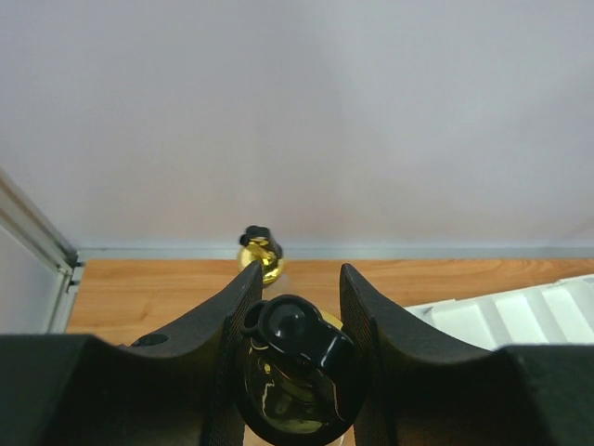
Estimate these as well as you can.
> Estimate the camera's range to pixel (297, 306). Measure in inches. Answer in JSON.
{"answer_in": 3.8}
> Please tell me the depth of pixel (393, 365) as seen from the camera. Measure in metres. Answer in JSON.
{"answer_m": 0.062}
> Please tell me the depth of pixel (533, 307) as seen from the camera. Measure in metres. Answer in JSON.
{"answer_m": 0.545}
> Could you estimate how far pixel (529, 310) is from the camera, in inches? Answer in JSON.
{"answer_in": 21.4}
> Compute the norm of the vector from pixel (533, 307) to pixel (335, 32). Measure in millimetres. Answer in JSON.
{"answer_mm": 499}
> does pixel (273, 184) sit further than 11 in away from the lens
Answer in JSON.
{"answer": true}
